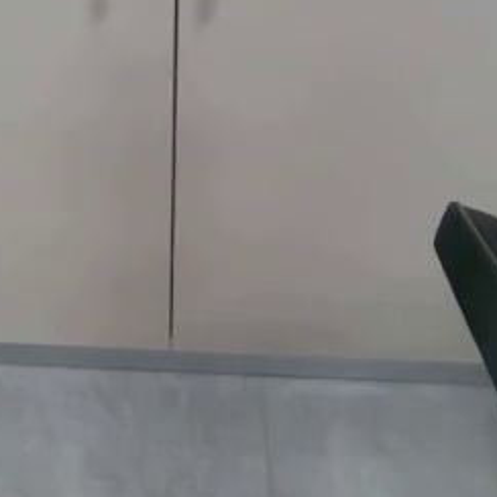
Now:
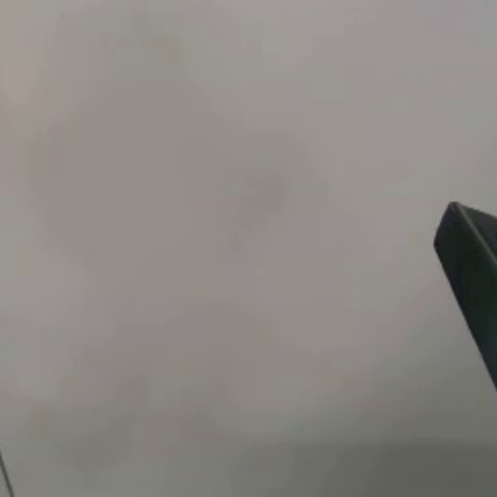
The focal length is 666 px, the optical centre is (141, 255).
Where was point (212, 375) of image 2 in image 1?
[354, 137]
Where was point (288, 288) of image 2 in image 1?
[417, 57]
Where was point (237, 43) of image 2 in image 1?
out of view
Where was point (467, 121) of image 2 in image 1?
out of view
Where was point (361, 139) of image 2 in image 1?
out of view
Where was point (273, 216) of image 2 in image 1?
out of view
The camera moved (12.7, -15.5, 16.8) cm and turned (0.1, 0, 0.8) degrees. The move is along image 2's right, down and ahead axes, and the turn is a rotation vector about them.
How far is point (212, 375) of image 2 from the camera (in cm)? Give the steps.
Match in image 1: (354, 137)
Lens distortion: small
With the camera's turn undone = (354, 137) rotated by (-0.1, 0, -0.8) degrees = (352, 135)
Shift in y = 135 - 375 = -240 px
Pixels from centre = 135 - 255 = -120 px
Depth = (focal length * move down - pixels from centre * move ahead) / shift = (666 * (-15.5) - (-120) * 16.8) / (-240) = (-10323 - (-2016)) / (-240) = -8307 / (-240) = 34.6 cm
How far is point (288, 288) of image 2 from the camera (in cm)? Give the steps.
Match in image 1: (417, 57)
Lens distortion: small
With the camera's turn undone = (417, 57) rotated by (-0.1, 0, -0.8) degrees = (414, 54)
Shift in y = 54 - 288 = -234 px
Pixels from centre = 54 - 255 = -201 px
Depth = (focal length * move down - pixels from centre * move ahead) / shift = (666 * (-15.5) - (-201) * 16.8) / (-234) = (-10323 - (-3376.8)) / (-234) = -6946.2 / (-234) = 29.7 cm
